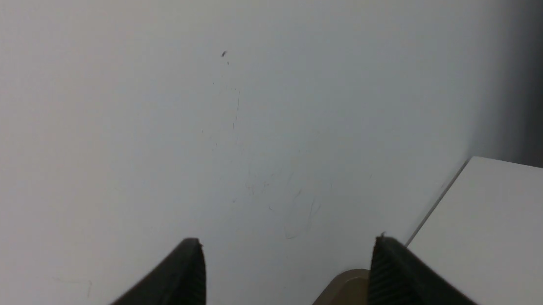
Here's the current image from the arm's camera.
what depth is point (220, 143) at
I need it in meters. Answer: 0.351 m
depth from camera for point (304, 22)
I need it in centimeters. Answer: 39.8 cm
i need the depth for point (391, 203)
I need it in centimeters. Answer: 62.1 cm
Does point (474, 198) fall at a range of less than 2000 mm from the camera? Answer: Yes
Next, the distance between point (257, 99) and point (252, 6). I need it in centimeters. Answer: 7.4 cm
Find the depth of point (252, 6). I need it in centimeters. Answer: 34.7 cm
